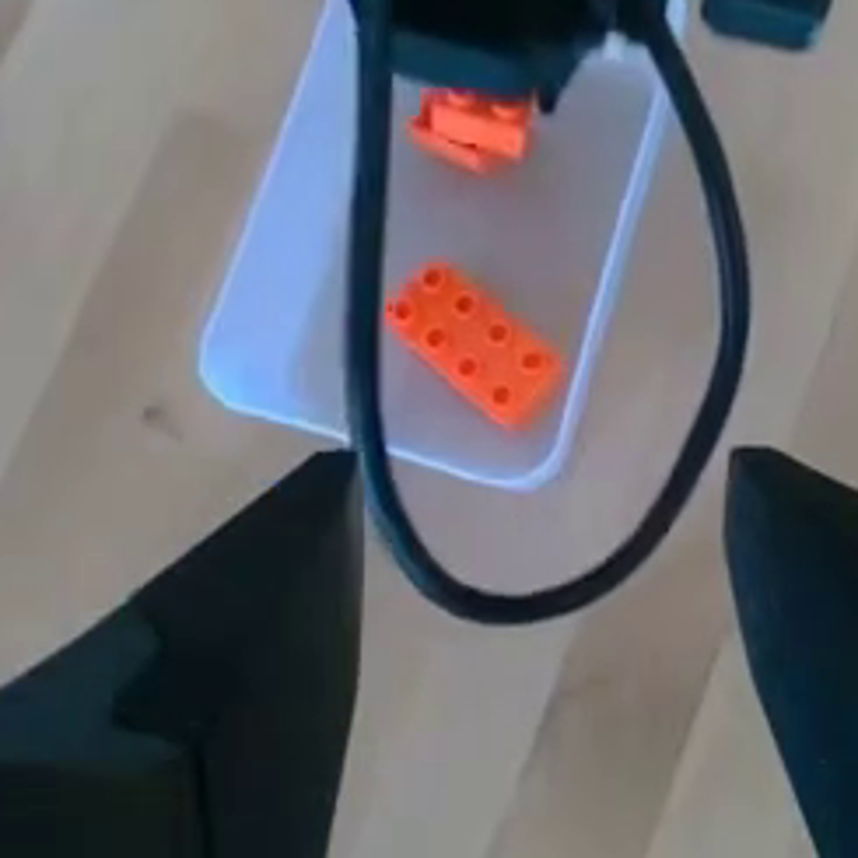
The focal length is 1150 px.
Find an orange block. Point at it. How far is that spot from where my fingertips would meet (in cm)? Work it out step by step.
Where the fingertips would meet: pixel (562, 520), depth ≈ 10.9 cm
Orange block: pixel (492, 358), depth ≈ 41.2 cm
Forward = object depth − fingertip depth = 41.2 − 10.9 = 30.3 cm
Right of the fingertips ≈ 0.4 cm
Down from the fingertips ≈ -0.6 cm
Total distance = √(forward² + right² + down²) = √(30.3² + 0.4² + (-0.6)²) = 30.3 cm
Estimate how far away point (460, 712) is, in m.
0.401
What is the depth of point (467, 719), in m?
0.400
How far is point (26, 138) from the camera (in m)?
0.506
